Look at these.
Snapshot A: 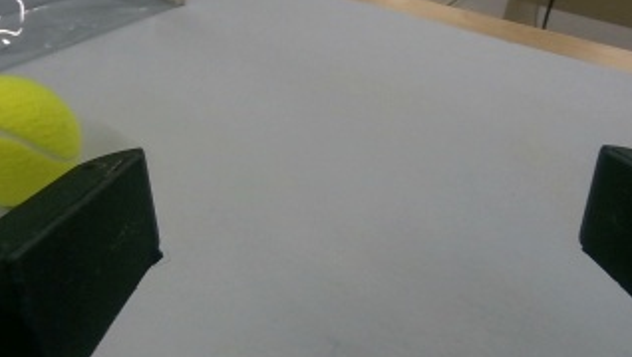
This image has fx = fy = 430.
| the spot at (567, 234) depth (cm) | 22.2 |
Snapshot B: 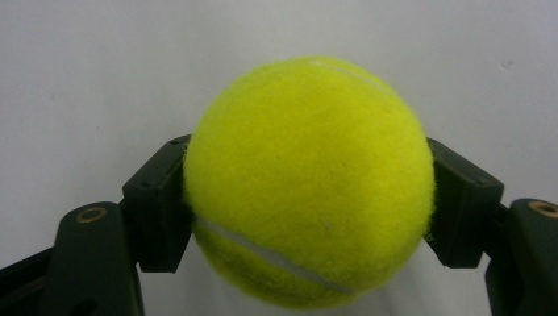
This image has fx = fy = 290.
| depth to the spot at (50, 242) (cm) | 12.7 |
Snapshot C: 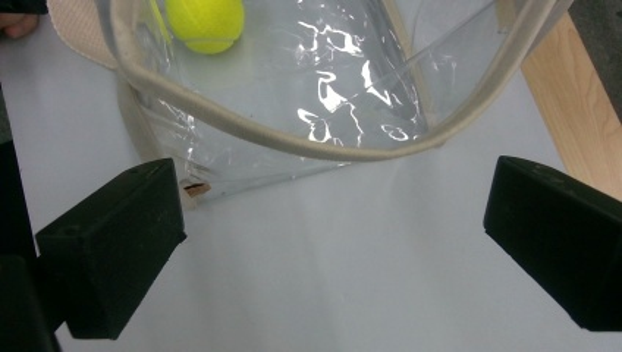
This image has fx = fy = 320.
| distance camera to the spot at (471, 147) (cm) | 31.4 |
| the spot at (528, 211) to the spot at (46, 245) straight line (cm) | 10.2 |
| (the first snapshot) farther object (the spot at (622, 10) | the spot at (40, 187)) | spot at (622, 10) |
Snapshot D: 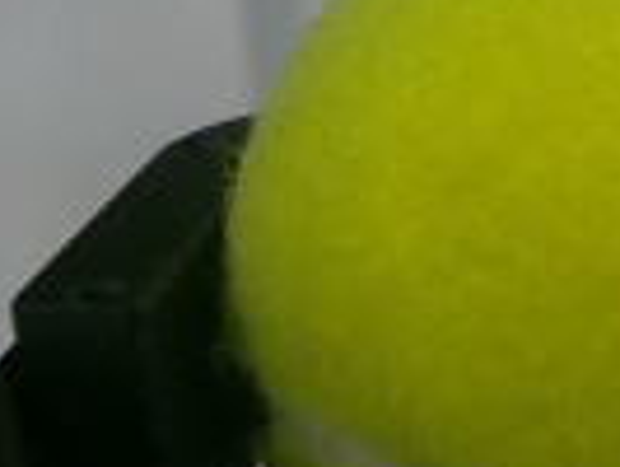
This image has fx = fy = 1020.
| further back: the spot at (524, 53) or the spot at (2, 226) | spot at (2, 226) |
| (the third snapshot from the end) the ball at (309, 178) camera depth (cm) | 6.5 |
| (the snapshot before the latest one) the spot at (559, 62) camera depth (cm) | 34.8 |
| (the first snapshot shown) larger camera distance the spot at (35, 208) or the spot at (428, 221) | spot at (428, 221) |
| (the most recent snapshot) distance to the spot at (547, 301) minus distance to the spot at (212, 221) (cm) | -2.4 |
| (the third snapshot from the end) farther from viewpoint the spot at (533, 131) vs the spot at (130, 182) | spot at (533, 131) |
